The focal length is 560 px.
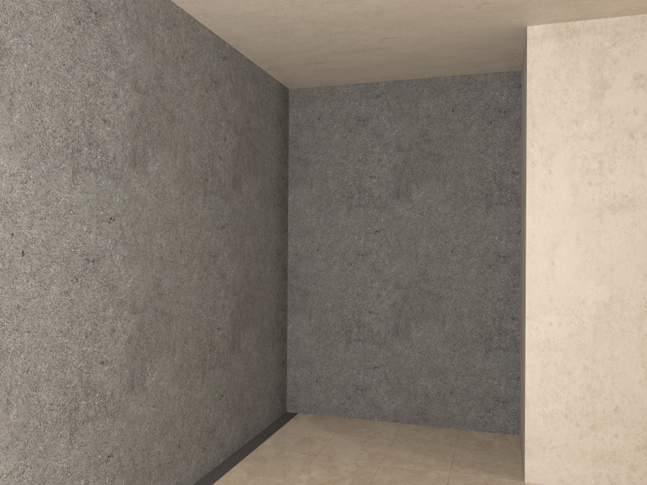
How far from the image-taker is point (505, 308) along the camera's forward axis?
3858mm

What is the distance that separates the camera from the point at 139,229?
2.54 metres

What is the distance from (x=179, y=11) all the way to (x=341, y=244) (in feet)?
6.57

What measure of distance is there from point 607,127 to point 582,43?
47 centimetres

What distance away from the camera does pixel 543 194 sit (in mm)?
3042

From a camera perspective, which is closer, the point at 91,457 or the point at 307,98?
the point at 91,457

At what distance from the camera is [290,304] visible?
4.33 metres

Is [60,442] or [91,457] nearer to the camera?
[60,442]

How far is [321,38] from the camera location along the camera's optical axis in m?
3.28

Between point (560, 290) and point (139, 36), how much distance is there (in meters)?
2.47

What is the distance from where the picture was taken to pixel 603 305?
2949 mm

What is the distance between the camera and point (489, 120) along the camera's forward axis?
3898mm

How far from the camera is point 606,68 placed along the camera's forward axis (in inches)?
116

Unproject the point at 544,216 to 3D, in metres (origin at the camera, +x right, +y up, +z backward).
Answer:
(1.20, 0.14, -3.04)

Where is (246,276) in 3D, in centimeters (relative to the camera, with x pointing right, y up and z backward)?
(-50, -22, -363)

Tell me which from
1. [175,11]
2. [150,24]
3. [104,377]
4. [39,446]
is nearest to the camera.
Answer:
[39,446]

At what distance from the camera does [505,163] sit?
3863 mm

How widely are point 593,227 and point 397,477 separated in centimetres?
173

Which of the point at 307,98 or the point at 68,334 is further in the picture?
the point at 307,98

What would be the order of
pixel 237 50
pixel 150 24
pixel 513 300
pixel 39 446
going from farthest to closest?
pixel 513 300
pixel 237 50
pixel 150 24
pixel 39 446

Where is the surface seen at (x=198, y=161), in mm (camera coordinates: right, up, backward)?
(-678, 437, -3043)

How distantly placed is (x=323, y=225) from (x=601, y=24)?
221 centimetres

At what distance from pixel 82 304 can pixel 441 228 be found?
255 centimetres
